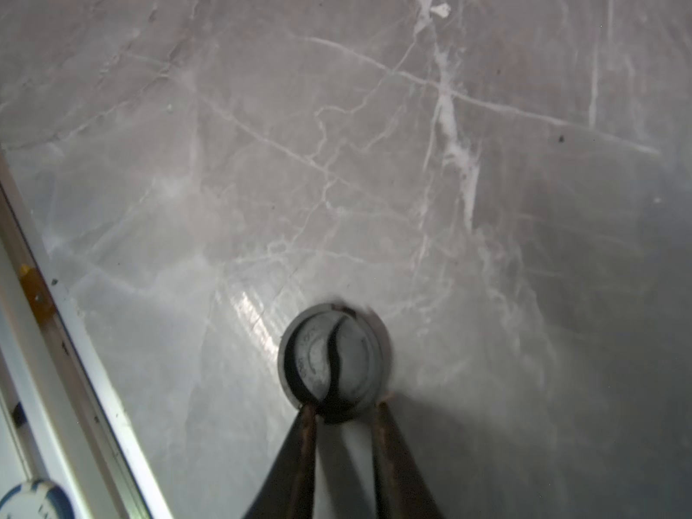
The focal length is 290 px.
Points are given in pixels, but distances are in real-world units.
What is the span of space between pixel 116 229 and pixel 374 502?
0.15 meters

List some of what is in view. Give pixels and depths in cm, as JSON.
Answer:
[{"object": "blur-smeared round plug", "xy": [356, 355], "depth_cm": 10.2}]

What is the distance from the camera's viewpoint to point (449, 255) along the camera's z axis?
10.3 cm

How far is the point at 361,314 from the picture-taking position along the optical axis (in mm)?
105

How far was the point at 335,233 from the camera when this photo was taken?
11.1cm

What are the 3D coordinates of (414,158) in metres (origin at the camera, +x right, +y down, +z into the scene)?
(0.026, -0.036, 0.110)

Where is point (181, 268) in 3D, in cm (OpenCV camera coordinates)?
(-6.9, 0.3, 12.2)

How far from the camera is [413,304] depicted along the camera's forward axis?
10.3 cm

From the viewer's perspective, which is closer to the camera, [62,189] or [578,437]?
[578,437]

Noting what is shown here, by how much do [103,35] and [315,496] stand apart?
8.88 inches

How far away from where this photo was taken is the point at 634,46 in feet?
0.33

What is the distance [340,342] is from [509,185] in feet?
0.26

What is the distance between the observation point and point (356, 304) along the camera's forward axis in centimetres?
10.6

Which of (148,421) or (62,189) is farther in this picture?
(62,189)

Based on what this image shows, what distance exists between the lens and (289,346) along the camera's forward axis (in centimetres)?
10.6

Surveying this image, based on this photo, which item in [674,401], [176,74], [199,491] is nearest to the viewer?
[674,401]

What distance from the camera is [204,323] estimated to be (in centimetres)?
11.6
